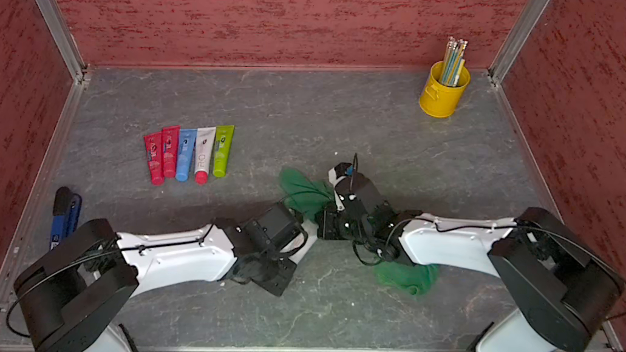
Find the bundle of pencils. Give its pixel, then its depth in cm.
(450, 73), 108.1 cm
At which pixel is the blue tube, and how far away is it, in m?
(186, 142), 1.061 m
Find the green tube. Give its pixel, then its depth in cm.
(224, 134), 107.8 cm
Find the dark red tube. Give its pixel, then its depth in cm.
(154, 149), 104.7 cm
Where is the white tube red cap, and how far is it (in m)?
(205, 136), 1.075 m
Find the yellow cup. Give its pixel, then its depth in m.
(439, 99), 1.071 m
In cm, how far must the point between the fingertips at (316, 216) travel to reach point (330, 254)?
8.0
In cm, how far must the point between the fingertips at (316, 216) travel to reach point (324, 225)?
10.9
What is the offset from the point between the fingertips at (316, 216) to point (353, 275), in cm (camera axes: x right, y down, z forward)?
6.7, 10.4, -5.6
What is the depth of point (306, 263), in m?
0.89
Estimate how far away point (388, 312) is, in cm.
83.3
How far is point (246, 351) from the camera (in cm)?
79.7
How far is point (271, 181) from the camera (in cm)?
101.3
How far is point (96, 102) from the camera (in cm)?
115.9
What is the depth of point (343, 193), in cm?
74.0
